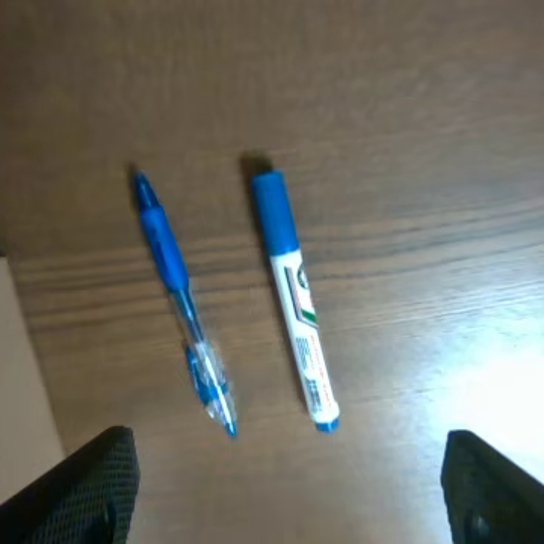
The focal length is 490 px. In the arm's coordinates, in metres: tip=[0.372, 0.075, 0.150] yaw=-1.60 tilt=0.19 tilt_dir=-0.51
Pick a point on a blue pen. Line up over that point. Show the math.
Blue pen: at (210, 383)
Spot straight below the gripper: (266, 265)
Offset right in the picture: about -0.029 m
Offset up in the picture: about -0.063 m
Picture right, in the arm's axes = (cos(yaw), sin(yaw)) = (cos(-1.60), sin(-1.60)) = (-0.029, -1.000)
Picture up, in the arm's axes = (-sin(yaw), cos(yaw)) = (1.000, -0.029)
Move = offset right * picture right + offset up * picture up = -0.029 * (-0.029, -1.000) + (-0.063) * (1.000, -0.029) = (-0.062, 0.031) m
Target = tip + move = (0.372, 0.075) + (-0.062, 0.031) = (0.310, 0.106) m
Distance to move = sqrt((-0.062)^2 + 0.031^2) = 0.069 m
Lined up before the move (within 0.02 m)? 0.069 >= 0.02, so no
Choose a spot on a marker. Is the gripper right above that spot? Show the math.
Marker: at (274, 210)
Spot straight below the gripper: (266, 265)
Offset right in the picture: about 0.004 m
Offset up in the picture: about 0.027 m
Picture right, in the arm's axes = (cos(yaw), sin(yaw)) = (cos(-1.60), sin(-1.60)) = (-0.029, -1.000)
Picture up, in the arm's axes = (-sin(yaw), cos(yaw)) = (1.000, -0.029)
Move = offset right * picture right + offset up * picture up = 0.004 * (-0.029, -1.000) + 0.027 * (1.000, -0.029) = (0.027, -0.005) m
Target = tip + move = (0.372, 0.075) + (0.027, -0.005) = (0.399, 0.070) m
Distance to move = sqrt(0.027^2 + (-0.005)^2) = 0.027 m
Lined up (within 0.02 m)? 0.027 >= 0.02, so no
